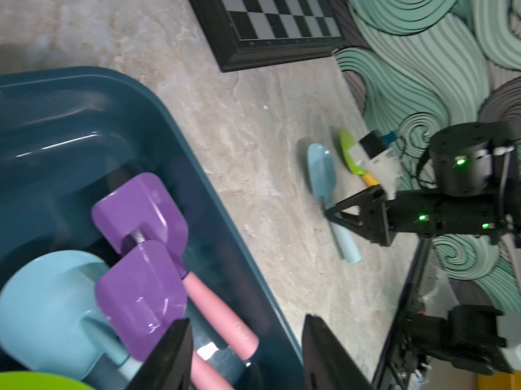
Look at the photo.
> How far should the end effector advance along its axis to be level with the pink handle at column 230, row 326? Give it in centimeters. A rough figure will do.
10
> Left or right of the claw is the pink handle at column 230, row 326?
left
